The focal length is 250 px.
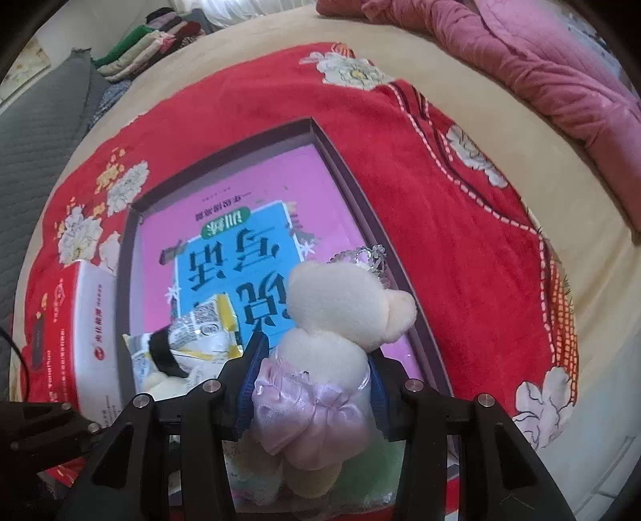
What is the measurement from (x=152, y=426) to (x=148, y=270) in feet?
0.667

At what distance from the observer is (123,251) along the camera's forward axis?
0.646 ft

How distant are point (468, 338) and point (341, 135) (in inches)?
8.47

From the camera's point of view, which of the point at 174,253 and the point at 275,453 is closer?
the point at 275,453

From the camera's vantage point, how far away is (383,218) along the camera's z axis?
0.177 m

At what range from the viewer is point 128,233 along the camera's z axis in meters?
0.208

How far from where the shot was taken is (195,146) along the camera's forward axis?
0.280m

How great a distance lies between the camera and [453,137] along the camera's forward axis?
0.631 feet

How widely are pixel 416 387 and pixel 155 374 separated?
0.159 meters

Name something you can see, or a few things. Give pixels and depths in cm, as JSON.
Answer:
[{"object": "lilac satin dress", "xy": [326, 426], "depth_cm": 7.5}]

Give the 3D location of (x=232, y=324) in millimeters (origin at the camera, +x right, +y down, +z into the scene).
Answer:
(-58, 34, 162)

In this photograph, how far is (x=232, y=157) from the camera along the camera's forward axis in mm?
223

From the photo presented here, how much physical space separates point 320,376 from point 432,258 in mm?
118

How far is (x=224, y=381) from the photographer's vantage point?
0.264ft

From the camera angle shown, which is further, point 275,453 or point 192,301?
point 192,301

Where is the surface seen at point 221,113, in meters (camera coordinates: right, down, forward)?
(-0.143, -0.246, 0.300)

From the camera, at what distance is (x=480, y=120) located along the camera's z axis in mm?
220

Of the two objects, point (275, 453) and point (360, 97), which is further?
point (360, 97)
